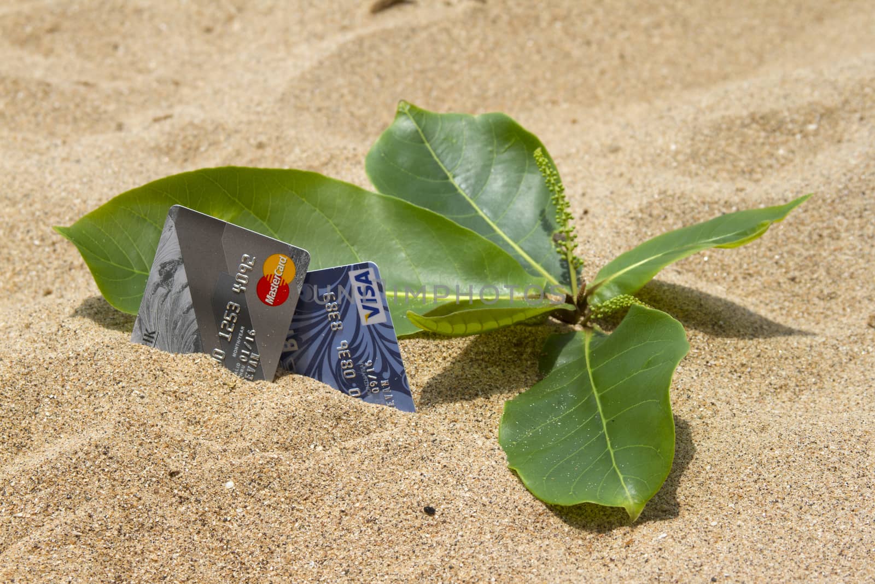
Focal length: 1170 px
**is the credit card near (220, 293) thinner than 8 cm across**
Yes.

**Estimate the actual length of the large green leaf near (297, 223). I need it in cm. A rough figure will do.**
19 cm.

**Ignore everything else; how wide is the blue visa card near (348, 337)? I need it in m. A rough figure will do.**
0.04 m.

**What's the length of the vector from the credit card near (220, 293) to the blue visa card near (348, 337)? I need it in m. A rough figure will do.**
0.05 m.

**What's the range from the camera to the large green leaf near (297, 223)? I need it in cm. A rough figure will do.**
46 cm.

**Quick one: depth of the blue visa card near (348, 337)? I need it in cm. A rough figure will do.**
45 cm.

